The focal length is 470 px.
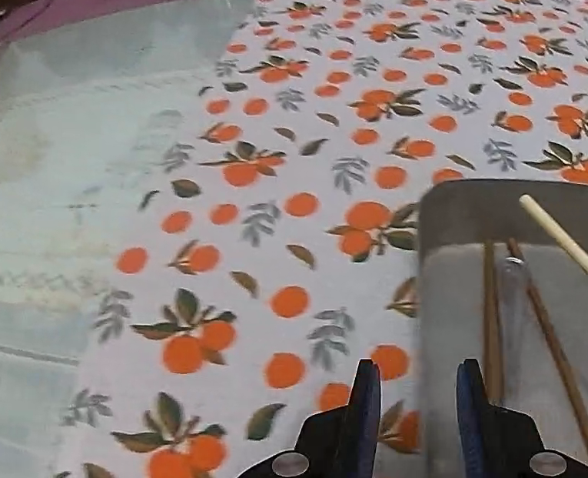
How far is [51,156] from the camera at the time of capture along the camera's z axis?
16.65 inches

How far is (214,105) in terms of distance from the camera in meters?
0.410

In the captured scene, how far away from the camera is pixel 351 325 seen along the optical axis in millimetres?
252

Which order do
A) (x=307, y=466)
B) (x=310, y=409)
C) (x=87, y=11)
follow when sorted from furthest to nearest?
(x=87, y=11), (x=310, y=409), (x=307, y=466)

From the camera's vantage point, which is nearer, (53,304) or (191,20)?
(53,304)

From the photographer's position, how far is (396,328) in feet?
0.807

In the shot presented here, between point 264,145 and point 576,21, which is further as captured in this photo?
point 576,21

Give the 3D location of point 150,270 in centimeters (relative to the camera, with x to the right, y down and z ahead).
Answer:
(-9.5, 1.9, 30.1)

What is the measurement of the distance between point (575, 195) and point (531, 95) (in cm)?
18.0

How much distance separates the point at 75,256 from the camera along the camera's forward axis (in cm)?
32.9

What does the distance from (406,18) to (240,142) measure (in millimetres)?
261

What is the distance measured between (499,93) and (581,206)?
7.13 inches

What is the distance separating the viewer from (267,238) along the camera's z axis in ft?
0.988

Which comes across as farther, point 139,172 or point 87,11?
point 87,11

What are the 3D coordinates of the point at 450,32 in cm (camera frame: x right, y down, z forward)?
(15.4, -22.2, 44.9)

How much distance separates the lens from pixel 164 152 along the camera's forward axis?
1.249 feet

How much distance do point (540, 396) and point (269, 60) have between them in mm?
387

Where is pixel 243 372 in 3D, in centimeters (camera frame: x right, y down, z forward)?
(-2.9, 7.0, 24.5)

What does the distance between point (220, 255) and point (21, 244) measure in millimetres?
195

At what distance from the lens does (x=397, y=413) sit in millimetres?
216

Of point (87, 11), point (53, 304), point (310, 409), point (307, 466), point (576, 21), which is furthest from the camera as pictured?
point (87, 11)

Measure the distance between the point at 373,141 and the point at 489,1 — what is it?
32.0cm

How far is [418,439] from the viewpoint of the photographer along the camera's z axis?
20.5cm
